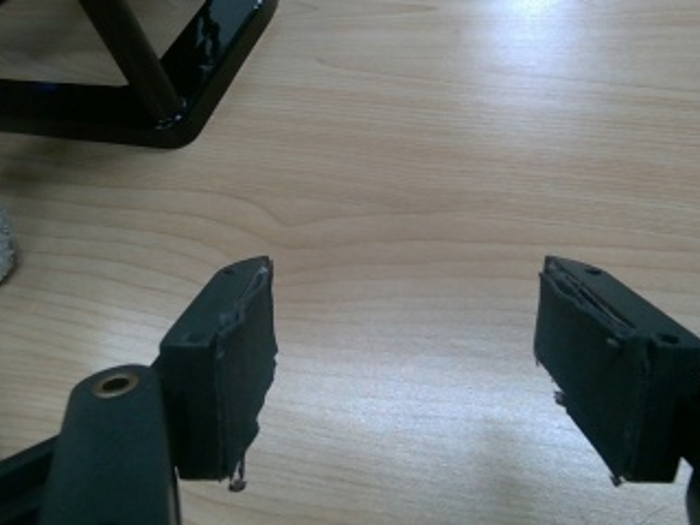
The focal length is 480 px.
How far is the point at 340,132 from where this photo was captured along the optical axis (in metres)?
0.227

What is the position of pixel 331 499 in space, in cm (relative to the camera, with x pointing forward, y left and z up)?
(14.3, 0.5, -7.2)

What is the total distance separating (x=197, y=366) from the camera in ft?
0.229

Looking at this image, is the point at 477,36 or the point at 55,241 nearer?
the point at 55,241

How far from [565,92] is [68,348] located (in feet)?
0.786

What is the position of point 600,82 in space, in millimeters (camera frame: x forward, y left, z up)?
(219, -118, 85)

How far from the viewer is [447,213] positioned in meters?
0.193

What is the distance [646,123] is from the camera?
0.201 metres

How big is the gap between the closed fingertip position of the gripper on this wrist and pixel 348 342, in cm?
6.3

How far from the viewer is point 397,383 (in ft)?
0.522

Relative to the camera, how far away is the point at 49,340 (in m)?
0.189

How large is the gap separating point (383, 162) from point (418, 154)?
1.6 cm

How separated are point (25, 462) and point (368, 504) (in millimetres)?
102

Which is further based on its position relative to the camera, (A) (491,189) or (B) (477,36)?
(B) (477,36)

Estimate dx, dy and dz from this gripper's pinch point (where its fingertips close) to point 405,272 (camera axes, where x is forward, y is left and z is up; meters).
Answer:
(0.069, -0.009, 0.003)

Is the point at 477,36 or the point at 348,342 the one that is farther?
the point at 477,36

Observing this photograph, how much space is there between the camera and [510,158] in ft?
0.666

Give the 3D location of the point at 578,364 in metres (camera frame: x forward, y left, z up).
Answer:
(0.083, -0.041, -0.018)

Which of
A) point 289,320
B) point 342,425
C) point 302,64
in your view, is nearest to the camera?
point 342,425

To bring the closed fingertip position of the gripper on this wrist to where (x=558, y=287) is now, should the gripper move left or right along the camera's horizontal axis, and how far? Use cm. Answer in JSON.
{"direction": "right", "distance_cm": 2.8}

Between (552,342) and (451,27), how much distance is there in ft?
0.720

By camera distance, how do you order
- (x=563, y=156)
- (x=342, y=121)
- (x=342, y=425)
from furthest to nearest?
(x=342, y=121), (x=563, y=156), (x=342, y=425)

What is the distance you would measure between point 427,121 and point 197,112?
0.371 feet

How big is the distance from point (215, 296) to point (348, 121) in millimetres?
164

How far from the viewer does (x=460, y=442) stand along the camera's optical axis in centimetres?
14.6

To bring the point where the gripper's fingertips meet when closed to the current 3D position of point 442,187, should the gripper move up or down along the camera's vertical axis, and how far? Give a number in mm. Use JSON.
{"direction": "up", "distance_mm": 38}

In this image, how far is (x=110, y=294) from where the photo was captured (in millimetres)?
196
